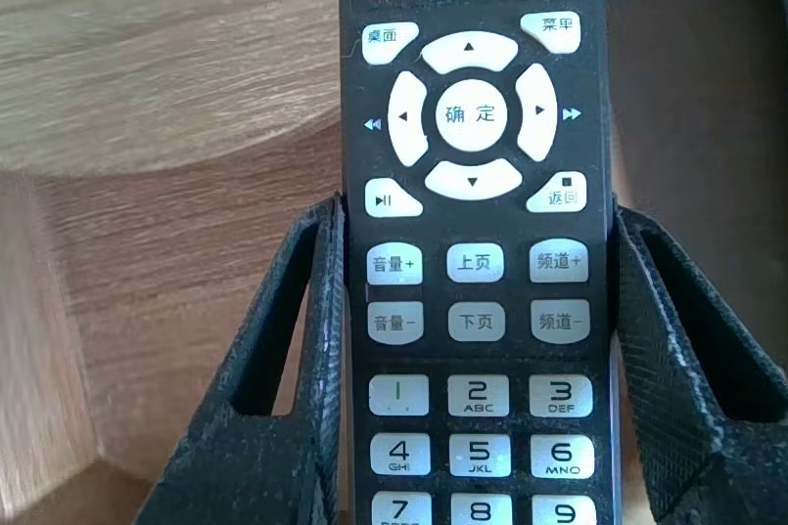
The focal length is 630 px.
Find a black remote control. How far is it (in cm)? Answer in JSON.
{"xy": [472, 114], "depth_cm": 10.2}
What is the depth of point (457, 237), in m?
0.102
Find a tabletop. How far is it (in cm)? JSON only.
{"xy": [56, 21], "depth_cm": 21.8}
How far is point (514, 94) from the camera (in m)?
0.102
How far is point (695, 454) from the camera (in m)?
0.071
